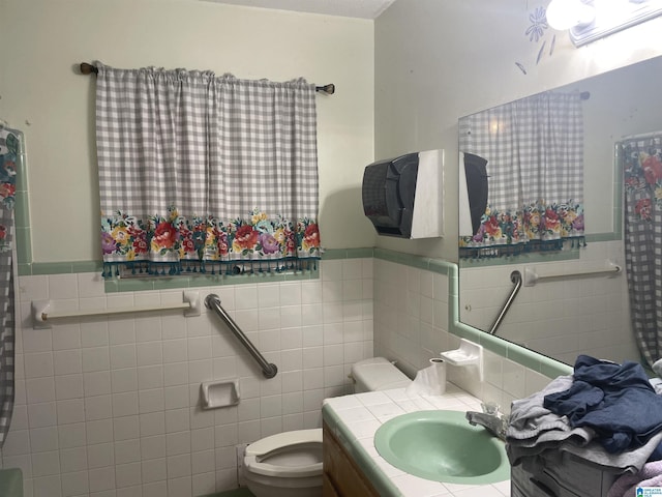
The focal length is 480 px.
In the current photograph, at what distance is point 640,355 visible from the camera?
1.10 m

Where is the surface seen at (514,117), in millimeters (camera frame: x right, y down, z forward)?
(568, -405, 1489)

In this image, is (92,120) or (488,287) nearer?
(488,287)

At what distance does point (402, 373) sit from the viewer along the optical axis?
2.16m

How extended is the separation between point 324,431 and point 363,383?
0.44m

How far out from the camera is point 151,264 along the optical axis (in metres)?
2.12

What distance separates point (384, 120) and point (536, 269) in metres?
1.21

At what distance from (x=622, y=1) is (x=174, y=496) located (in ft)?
8.24

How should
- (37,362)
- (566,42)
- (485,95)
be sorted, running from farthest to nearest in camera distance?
(37,362) → (485,95) → (566,42)

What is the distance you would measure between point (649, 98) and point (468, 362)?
948 millimetres

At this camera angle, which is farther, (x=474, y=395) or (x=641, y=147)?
(x=474, y=395)

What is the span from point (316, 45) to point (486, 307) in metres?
1.51

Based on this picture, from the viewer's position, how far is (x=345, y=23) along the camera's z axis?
2379mm

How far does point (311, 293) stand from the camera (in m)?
2.42

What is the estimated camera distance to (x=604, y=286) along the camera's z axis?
3.87 ft

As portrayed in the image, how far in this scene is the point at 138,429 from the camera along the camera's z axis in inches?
86.5

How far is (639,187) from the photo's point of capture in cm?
108

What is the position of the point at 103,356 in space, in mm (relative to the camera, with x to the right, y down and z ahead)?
(-1003, 477, 2127)

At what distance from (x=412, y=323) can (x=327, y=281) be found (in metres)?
0.53

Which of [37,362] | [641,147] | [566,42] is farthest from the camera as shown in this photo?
[37,362]

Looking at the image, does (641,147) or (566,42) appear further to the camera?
(566,42)

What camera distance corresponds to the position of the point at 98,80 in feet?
6.58

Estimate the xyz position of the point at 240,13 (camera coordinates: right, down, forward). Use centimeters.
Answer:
(-42, -108, 221)
